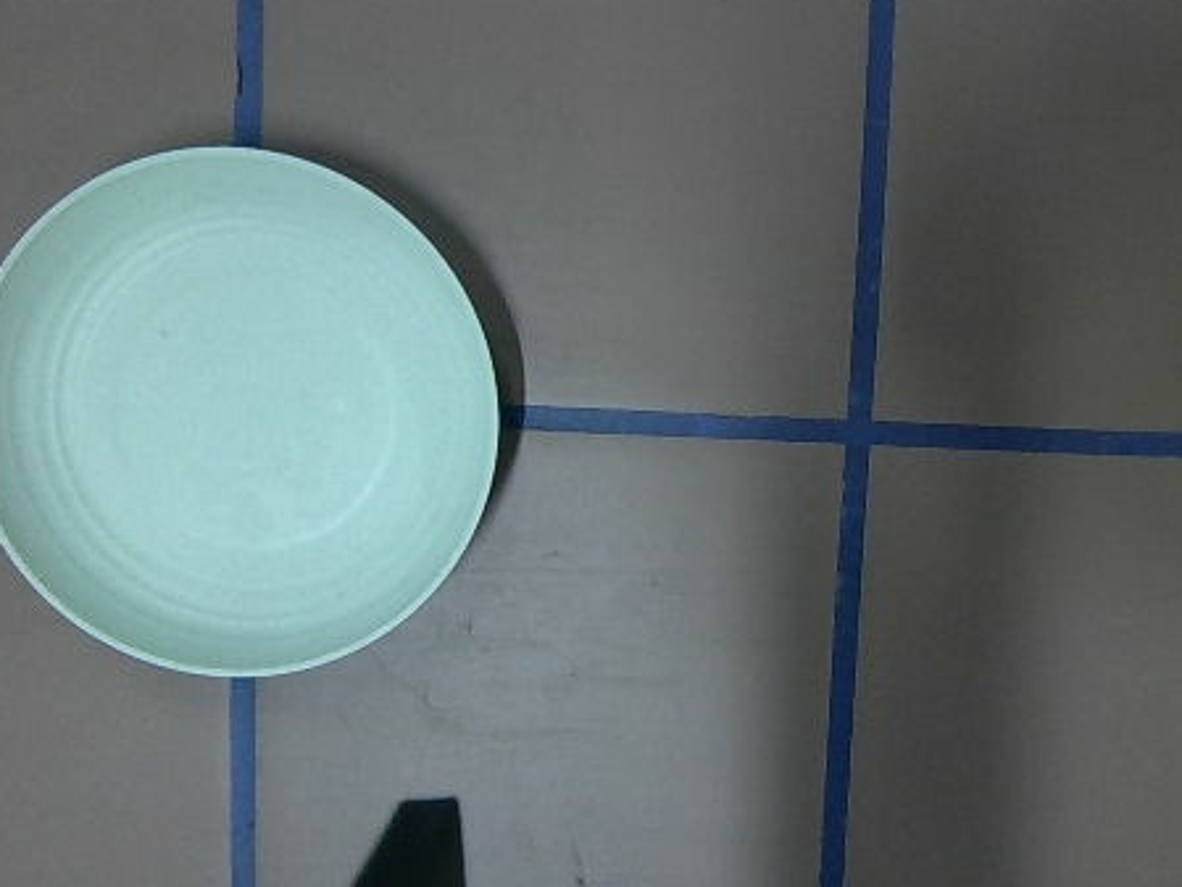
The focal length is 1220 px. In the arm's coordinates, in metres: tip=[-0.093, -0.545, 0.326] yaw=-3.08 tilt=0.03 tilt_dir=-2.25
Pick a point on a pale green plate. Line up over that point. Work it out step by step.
Pale green plate: pixel (232, 406)
Going straight down, the gripper lands at: (751, 456)
Gap right in the picture ≈ -0.206 m
Gap up in the picture ≈ 0.023 m
Picture right, in the arm's axes = (cos(yaw), sin(yaw)) = (cos(-3.08), sin(-3.08)) = (-0.998, -0.062)
Picture up, in the arm's axes = (-sin(yaw), cos(yaw)) = (0.062, -0.998)
Move = gap right * picture right + gap up * picture up = -0.206 * (-0.998, -0.062) + 0.023 * (0.062, -0.998) = (0.207, -0.010) m
Target = tip + move = (-0.093, -0.545) + (0.207, -0.010) = (0.114, -0.555) m
Distance to move = sqrt(0.207^2 + (-0.010)^2) = 0.207 m
Lined up already (within 0.02 m)? 0.207 >= 0.02, so no
